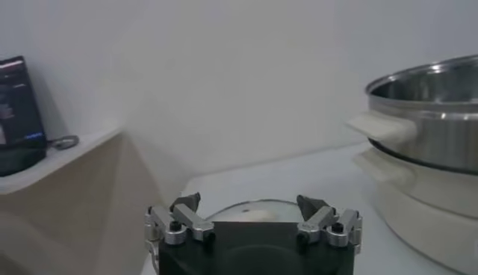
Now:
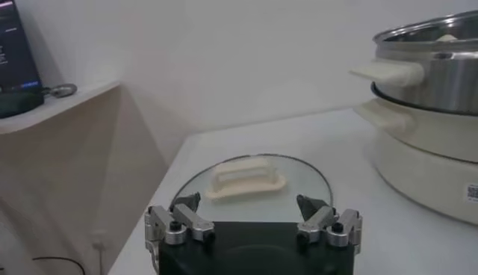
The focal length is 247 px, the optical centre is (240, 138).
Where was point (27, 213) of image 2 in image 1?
[23, 264]
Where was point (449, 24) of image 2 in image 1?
[436, 70]
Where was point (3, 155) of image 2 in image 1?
[3, 205]
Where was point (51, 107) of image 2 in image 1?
[52, 161]
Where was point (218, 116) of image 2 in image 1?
[219, 158]
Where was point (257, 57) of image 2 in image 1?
[254, 101]
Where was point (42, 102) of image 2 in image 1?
[44, 156]
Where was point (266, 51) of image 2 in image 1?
[263, 94]
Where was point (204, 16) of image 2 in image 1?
[202, 65]
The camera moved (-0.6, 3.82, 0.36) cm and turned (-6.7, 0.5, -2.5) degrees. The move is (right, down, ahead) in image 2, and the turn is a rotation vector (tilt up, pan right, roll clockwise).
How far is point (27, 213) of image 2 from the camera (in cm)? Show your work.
Same point in image 1: (23, 264)
Lens distortion: small
Without the rotation = (23, 264) rotated by (6.7, -0.5, 2.5) degrees = (25, 221)
Parallax in y = 221 - 213 = 8 px, too small to triangulate
Estimated depth ≈ 100.1 cm
